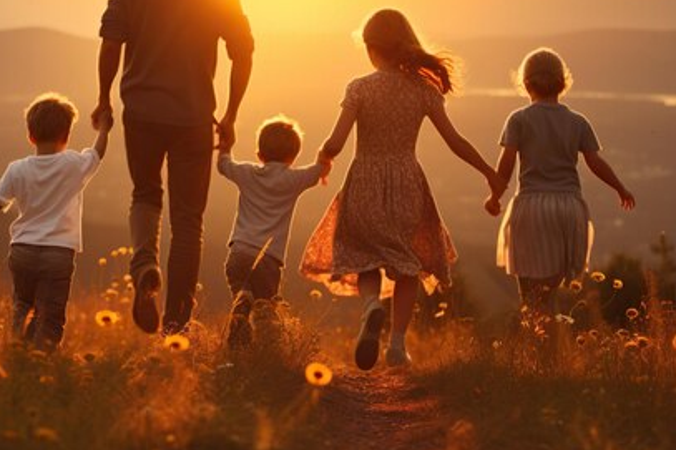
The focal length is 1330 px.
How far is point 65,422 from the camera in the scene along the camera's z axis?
4.94 m

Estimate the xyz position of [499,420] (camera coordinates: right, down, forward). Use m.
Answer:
(0.72, 0.87, 5.95)

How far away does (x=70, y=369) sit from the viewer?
577 cm

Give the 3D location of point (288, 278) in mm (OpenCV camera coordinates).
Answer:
(-396, 422, 10535)

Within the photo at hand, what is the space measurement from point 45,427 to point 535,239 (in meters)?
4.31

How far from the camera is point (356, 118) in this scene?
8.20m

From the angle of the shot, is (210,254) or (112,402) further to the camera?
(210,254)

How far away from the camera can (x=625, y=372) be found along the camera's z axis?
265 inches

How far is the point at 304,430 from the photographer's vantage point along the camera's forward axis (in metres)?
5.76

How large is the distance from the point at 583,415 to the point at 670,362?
147cm

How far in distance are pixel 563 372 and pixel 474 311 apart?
2057 centimetres

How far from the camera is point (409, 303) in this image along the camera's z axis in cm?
837

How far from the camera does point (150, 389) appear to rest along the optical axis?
573 centimetres

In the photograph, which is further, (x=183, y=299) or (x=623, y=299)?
(x=623, y=299)

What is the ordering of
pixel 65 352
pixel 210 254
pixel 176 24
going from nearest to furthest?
pixel 65 352 < pixel 176 24 < pixel 210 254

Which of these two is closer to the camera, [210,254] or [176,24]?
[176,24]

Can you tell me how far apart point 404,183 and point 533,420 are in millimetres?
2590

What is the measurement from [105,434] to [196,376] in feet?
3.56

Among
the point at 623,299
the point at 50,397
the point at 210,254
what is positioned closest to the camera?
the point at 50,397

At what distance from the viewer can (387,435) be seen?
6.34 meters

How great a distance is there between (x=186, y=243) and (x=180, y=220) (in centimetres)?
15

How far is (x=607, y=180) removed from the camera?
851 centimetres

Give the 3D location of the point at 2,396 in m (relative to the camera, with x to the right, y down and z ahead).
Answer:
(-1.26, 0.64, 4.93)
